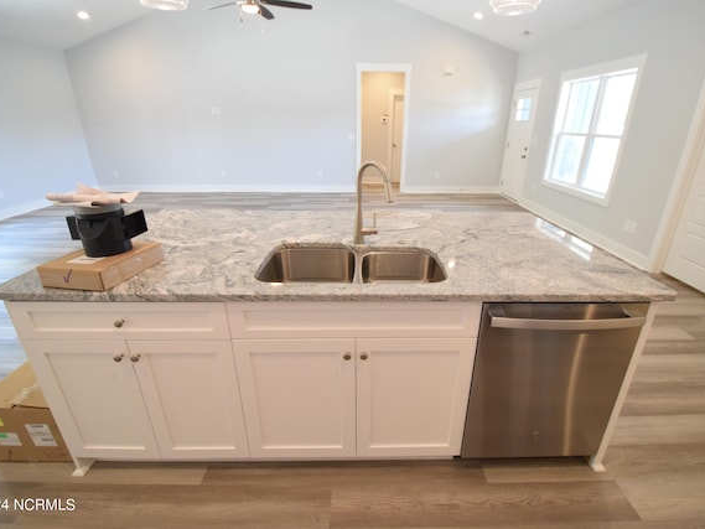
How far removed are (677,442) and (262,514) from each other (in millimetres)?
1942

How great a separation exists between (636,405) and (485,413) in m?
1.17

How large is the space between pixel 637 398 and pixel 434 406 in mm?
1409

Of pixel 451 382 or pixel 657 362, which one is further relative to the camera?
pixel 657 362

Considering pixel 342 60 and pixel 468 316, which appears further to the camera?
pixel 342 60

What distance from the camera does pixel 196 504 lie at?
4.59ft

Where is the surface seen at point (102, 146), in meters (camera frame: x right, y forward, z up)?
(-4.91, 6.95, 2.31)

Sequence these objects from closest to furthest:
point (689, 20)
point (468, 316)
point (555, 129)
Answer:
point (468, 316), point (689, 20), point (555, 129)

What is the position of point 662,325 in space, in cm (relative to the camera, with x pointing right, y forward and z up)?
(232, 255, -45)

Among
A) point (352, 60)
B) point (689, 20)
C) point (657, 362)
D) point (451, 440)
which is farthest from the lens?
point (352, 60)

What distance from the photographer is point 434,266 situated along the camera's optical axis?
1506 mm

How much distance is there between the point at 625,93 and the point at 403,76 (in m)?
5.15

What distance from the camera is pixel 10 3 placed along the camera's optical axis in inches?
173

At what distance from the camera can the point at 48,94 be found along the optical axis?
20.0 feet

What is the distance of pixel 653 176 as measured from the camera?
3365 mm

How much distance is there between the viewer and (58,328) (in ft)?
3.96

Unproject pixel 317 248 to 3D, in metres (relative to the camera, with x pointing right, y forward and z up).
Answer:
(-0.16, 1.61, 0.07)

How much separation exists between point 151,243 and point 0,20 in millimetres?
6141

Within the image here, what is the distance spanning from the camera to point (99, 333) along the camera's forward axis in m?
1.21

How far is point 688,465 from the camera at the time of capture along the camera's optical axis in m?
1.53

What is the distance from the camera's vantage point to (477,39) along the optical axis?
6.08 meters

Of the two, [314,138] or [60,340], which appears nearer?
[60,340]

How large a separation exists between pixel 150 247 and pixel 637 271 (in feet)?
5.92
